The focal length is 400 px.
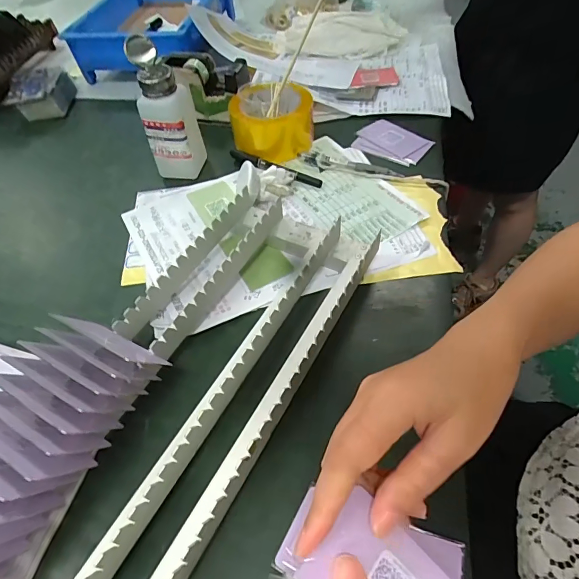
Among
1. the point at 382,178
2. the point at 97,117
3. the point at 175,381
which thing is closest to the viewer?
the point at 175,381

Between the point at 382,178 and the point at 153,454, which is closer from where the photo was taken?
the point at 153,454

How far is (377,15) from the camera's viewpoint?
26.14 inches

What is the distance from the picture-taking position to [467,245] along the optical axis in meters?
1.359

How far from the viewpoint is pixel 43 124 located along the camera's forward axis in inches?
24.52

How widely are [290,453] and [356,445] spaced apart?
123 millimetres

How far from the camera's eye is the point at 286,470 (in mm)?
298

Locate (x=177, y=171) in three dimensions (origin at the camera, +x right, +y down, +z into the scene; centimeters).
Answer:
(-14.4, -15.1, 51.3)

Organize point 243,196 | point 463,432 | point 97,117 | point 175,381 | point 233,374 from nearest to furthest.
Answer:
1. point 463,432
2. point 233,374
3. point 175,381
4. point 243,196
5. point 97,117

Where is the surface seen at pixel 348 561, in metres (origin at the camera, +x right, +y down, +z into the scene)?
(0.028, 0.128, 0.188)

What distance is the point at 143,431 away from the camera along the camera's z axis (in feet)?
1.066

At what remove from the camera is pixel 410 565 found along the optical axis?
206 millimetres

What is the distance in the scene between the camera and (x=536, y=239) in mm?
1358

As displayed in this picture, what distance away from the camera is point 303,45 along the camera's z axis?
675 mm

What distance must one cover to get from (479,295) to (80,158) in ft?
3.535

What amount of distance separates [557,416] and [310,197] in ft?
1.263

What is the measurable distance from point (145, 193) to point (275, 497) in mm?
385

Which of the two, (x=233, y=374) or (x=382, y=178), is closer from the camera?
(x=233, y=374)

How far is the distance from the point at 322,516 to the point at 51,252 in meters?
0.418

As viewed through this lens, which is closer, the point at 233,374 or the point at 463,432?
the point at 463,432

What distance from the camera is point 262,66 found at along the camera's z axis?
0.628m

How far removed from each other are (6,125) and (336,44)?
546 millimetres

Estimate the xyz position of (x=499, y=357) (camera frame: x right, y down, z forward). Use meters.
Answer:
(0.121, 0.039, 0.230)
